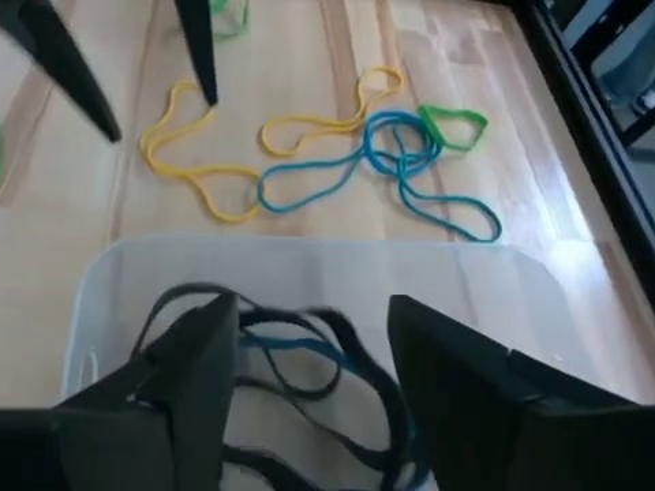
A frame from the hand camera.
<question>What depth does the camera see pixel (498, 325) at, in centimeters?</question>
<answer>Its depth is about 28.3 cm.</answer>
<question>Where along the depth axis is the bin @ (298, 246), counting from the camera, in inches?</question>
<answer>Depth: 10.6 in.</answer>
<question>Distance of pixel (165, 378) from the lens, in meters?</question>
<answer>Maybe 0.063 m.</answer>
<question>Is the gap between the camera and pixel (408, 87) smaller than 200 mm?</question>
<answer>no</answer>
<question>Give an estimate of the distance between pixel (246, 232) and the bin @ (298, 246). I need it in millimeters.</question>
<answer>About 32 mm apart.</answer>
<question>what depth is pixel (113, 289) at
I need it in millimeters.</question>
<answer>Maybe 225 mm.</answer>
